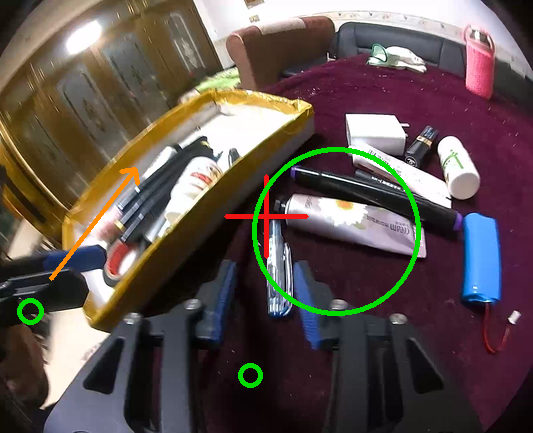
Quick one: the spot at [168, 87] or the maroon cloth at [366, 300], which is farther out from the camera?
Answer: The spot at [168, 87] is further away.
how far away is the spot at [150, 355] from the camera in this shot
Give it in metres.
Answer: I'd say 0.060 m.
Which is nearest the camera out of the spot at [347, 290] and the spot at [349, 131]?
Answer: The spot at [347, 290] is in front.
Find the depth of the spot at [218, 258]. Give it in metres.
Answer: The depth is 0.150 m.
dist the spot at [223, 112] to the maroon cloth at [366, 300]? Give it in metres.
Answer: I get 0.309 m.
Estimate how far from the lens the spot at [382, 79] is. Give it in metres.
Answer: It's 0.287 m away.
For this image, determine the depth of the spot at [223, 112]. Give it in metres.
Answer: About 0.290 m.
